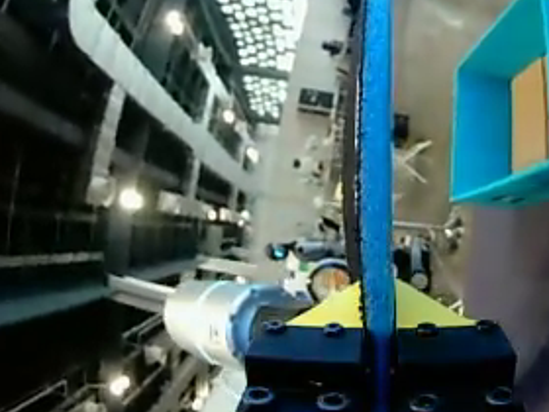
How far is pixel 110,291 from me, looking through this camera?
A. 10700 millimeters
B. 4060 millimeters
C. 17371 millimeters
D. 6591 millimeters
D.
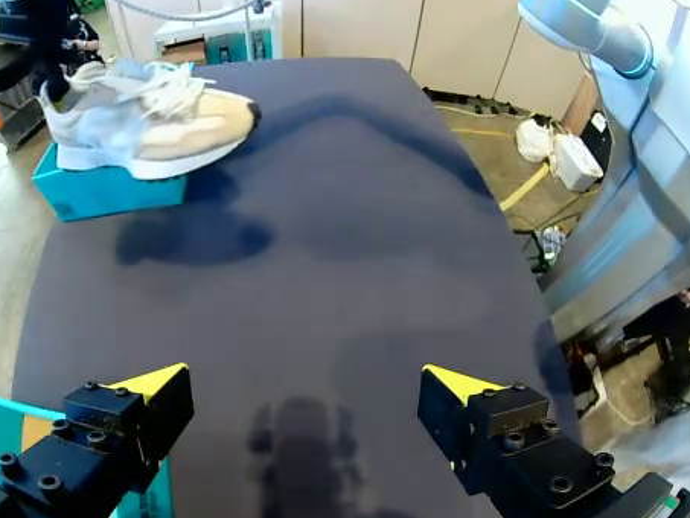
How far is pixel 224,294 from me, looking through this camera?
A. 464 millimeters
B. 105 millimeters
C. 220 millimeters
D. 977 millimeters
A.
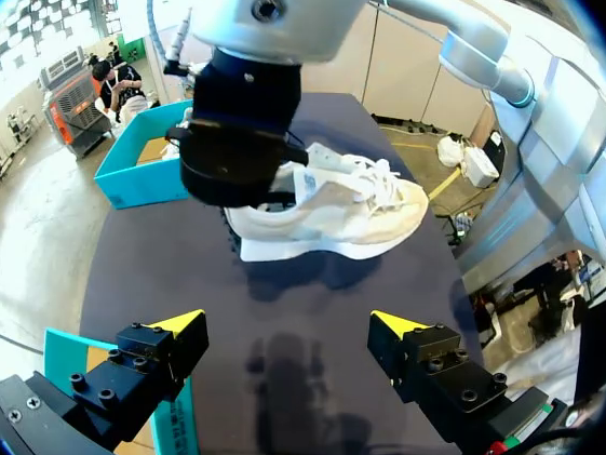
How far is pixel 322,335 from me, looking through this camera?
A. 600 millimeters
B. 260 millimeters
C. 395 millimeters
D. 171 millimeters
C.
